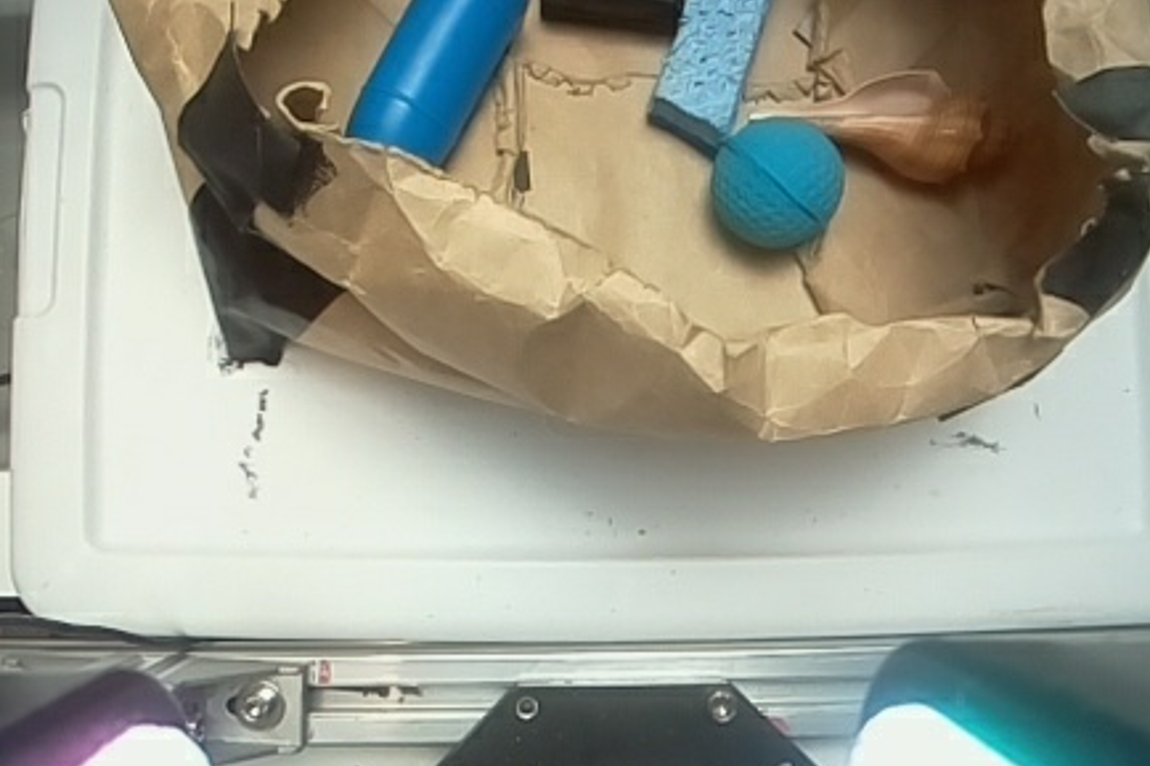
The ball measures 4.0 centimeters across.
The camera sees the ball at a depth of 27.0 centimeters.
